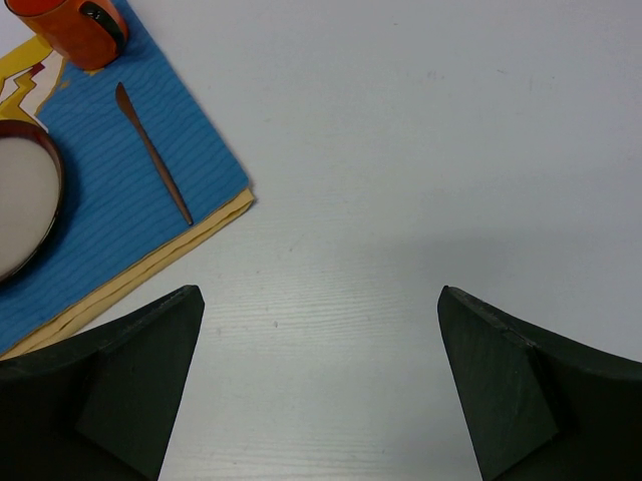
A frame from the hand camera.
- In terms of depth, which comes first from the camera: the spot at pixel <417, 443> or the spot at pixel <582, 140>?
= spot at pixel <417, 443>
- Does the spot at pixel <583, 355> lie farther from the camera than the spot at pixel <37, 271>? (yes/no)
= No
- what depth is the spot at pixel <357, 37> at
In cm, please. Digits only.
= 41.5
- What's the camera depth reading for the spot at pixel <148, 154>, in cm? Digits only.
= 41.3
